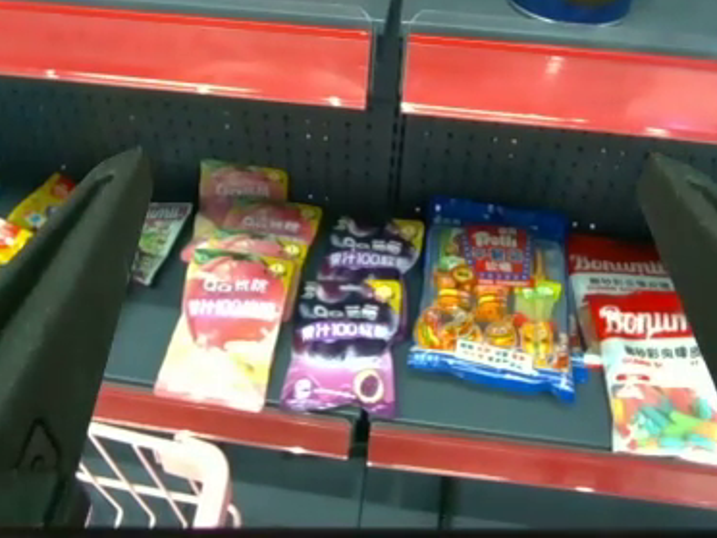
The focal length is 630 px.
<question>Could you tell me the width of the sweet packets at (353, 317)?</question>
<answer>I'd say 11.4 cm.</answer>
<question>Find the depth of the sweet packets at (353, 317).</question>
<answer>It's roughly 65.9 cm from the lens.</answer>
